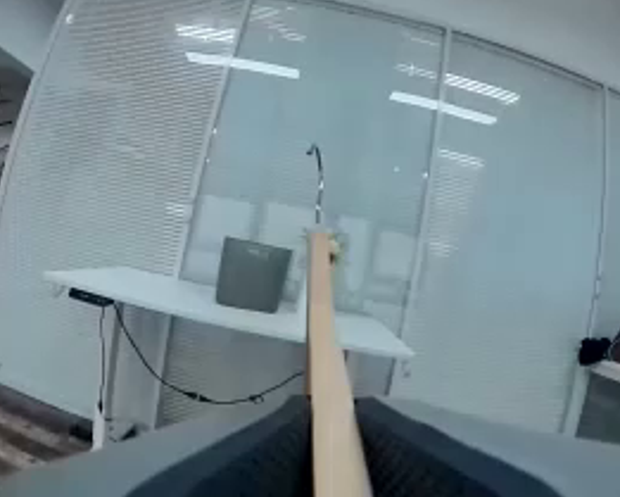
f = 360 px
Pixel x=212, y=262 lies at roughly one hundred sixty-five centimetres from the camera.
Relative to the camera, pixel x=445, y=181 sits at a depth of one hundred seventy-one centimetres.
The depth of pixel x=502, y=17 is one hundred seventy-five centimetres.
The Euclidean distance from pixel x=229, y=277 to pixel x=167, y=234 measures sixty centimetres.
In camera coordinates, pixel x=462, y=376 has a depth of one hundred sixty-eight centimetres.
